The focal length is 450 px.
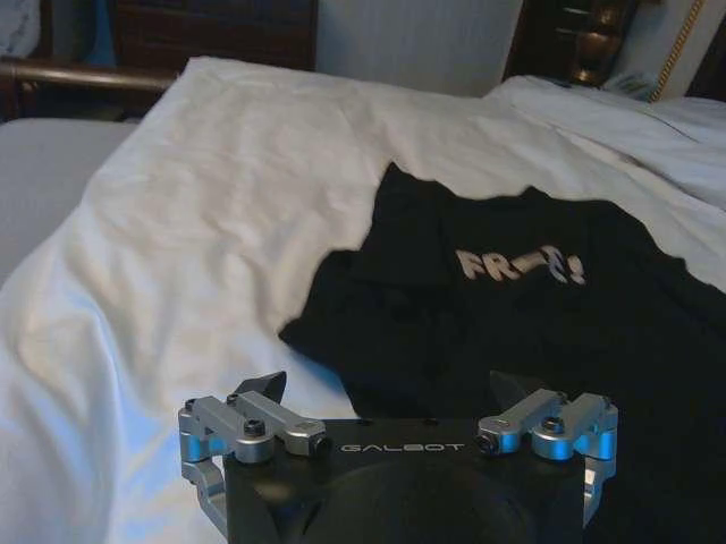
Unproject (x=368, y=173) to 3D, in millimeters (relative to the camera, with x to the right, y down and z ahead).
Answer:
(6, -166, 711)

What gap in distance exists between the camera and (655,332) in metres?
0.460

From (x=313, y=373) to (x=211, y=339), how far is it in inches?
3.57

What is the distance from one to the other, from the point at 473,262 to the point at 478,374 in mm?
213

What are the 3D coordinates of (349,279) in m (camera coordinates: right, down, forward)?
(-0.014, 0.001, 0.429)

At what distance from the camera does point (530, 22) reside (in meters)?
3.167

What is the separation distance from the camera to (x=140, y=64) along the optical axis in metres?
2.550

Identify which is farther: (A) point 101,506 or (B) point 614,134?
(B) point 614,134

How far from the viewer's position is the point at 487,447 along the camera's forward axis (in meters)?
0.133

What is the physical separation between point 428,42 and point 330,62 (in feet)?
2.400

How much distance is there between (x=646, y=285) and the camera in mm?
534

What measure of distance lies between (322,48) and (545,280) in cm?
312.4

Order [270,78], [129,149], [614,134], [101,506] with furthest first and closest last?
[270,78] > [614,134] > [129,149] > [101,506]

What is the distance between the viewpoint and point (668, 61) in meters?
2.087

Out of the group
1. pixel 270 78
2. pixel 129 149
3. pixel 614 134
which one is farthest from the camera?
pixel 270 78

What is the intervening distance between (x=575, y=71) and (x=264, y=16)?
174.1 centimetres

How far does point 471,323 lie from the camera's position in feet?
1.343

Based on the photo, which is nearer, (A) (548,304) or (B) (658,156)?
(A) (548,304)

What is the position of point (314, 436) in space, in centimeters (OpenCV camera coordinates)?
(-1.5, 4.7, 13.1)

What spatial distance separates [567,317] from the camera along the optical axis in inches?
17.87

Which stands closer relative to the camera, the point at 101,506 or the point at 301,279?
the point at 101,506

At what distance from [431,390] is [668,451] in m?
0.187

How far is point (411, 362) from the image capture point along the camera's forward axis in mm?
340
